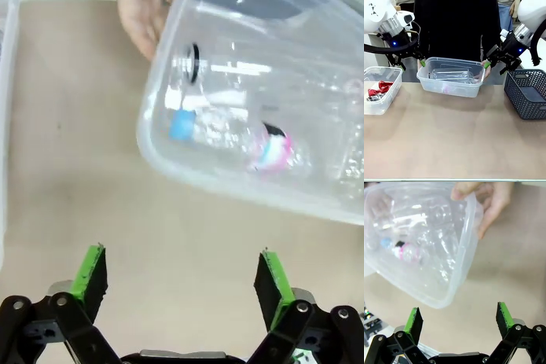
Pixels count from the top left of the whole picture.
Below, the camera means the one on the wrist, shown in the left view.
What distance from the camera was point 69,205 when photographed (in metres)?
0.34

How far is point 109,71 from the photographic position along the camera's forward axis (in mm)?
332

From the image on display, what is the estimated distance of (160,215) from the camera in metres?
0.38

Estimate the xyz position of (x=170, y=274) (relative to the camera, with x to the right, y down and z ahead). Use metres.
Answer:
(-0.016, 0.135, 0.401)

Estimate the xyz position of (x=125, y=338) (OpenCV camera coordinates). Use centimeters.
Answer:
(-8.7, 24.7, 39.7)

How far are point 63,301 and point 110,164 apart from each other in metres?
0.27

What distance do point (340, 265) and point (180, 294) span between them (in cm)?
35.5

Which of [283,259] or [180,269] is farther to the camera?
[283,259]

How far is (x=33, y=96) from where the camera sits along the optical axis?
0.31 metres

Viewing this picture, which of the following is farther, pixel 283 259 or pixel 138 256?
pixel 283 259

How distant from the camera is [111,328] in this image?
1.270 feet

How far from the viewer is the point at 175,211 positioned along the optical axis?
1.270 ft

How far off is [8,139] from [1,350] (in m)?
0.31

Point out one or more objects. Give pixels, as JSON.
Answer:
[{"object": "bottles", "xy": [246, 139]}]

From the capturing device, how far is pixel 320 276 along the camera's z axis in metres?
0.50

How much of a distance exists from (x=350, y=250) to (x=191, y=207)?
1.260 feet

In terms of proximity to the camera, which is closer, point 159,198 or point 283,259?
point 159,198

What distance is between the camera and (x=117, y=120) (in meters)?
0.35
